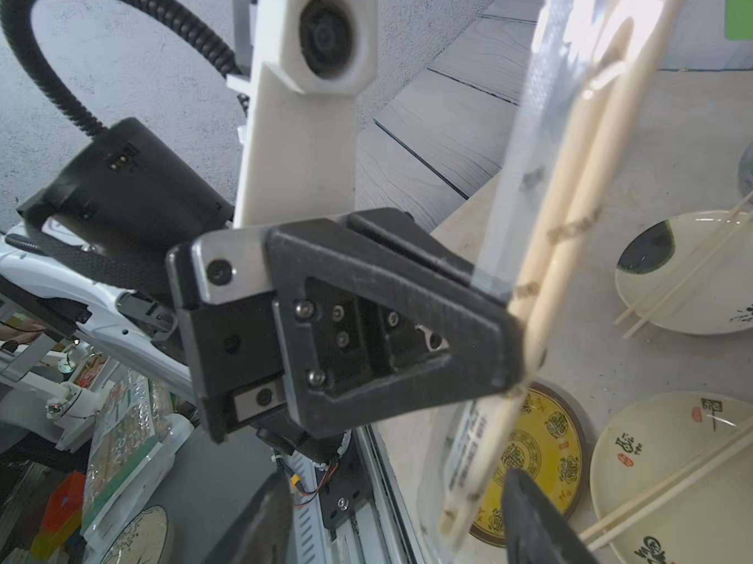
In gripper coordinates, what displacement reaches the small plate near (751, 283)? right 32.4 cm, down 7.9 cm and forward 24.3 cm
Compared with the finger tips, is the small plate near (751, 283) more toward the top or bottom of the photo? top
